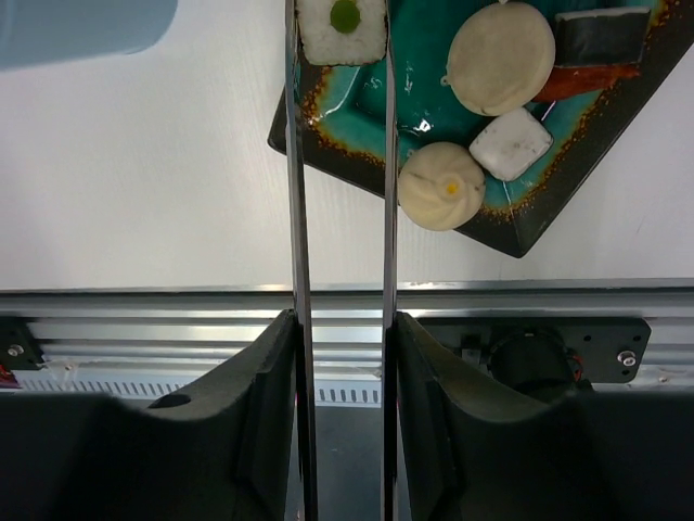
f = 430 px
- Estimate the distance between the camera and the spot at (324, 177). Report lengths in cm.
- approx. 32.9 centimetres
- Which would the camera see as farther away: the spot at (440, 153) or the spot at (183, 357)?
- the spot at (183, 357)
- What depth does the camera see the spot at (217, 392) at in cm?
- approx. 7.9 centimetres
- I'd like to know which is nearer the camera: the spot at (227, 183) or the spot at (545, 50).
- the spot at (545, 50)
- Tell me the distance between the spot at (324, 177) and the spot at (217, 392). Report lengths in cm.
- approx. 26.6 centimetres
